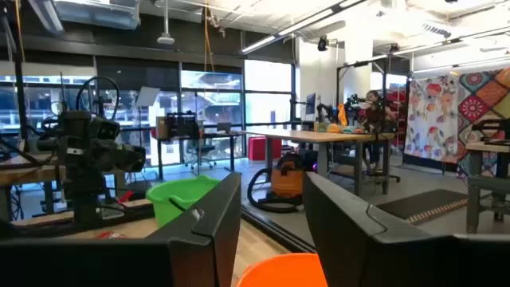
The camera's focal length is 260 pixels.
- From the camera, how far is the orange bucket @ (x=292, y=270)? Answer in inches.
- Depth: 11.9 inches.
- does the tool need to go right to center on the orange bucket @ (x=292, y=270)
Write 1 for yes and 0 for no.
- 1
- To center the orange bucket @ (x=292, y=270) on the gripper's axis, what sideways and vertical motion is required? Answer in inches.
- Shift 1.4 inches to the right and 7.6 inches down.
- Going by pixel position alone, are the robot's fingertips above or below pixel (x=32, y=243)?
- The robot's fingertips appear above pixel (x=32, y=243) in the image.
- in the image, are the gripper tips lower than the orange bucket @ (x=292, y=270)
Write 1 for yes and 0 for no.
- 0.
